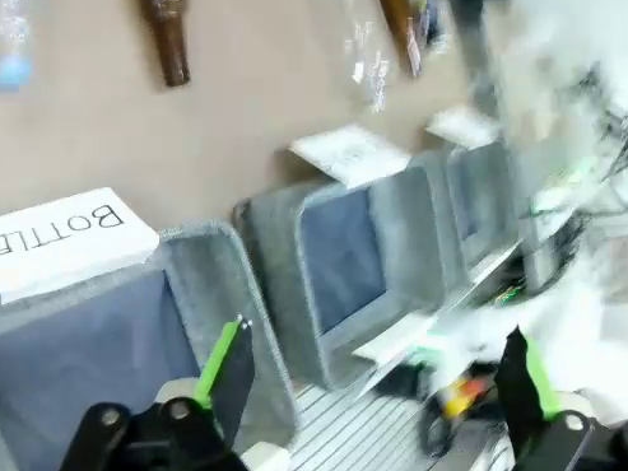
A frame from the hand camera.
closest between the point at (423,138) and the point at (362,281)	The point at (362,281).
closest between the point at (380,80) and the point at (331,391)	The point at (331,391).
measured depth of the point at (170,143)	45 cm.
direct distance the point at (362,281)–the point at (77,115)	42 cm.
